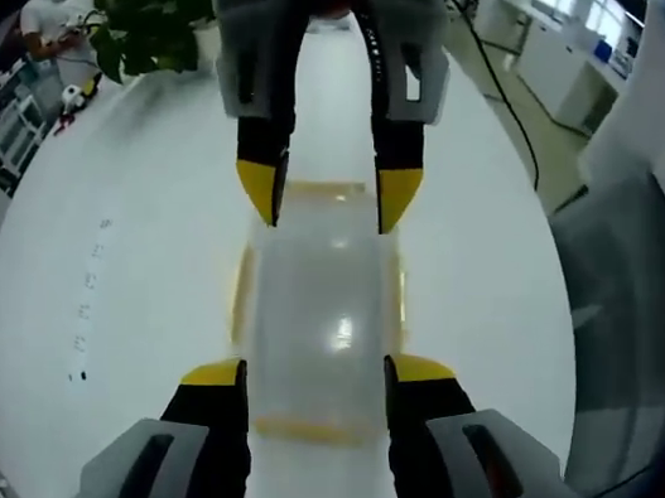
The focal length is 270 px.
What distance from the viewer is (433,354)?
219 mm

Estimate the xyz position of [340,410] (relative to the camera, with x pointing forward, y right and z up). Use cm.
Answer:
(20.0, 0.8, -13.8)

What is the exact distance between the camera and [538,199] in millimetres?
289

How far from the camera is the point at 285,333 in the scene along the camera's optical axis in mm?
227

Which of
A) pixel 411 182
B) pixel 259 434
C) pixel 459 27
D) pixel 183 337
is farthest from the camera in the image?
pixel 459 27

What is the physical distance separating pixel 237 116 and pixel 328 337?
18.7 centimetres

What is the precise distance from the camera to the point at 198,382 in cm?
7.9

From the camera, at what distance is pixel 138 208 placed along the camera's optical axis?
281 millimetres

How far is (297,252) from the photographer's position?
258 millimetres

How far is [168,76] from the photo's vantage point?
43.1 cm

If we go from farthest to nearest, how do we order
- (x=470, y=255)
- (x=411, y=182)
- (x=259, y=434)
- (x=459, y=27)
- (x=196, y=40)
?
(x=459, y=27), (x=196, y=40), (x=470, y=255), (x=259, y=434), (x=411, y=182)

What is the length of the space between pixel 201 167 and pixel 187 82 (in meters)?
0.28

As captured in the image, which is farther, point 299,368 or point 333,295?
point 333,295

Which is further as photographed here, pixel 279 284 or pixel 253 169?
pixel 279 284

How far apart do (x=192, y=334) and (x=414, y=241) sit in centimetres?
23.8

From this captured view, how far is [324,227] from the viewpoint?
0.886 ft

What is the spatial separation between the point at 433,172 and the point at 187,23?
46.8cm

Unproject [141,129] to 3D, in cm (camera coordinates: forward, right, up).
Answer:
(35.1, -33.7, 21.0)

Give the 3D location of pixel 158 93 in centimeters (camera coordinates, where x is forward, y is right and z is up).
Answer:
(40.0, -35.9, 32.1)

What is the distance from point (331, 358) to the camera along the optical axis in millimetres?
219

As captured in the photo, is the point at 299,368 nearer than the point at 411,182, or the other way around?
the point at 411,182

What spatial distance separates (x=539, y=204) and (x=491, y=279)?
15.5 centimetres

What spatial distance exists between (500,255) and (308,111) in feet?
1.03
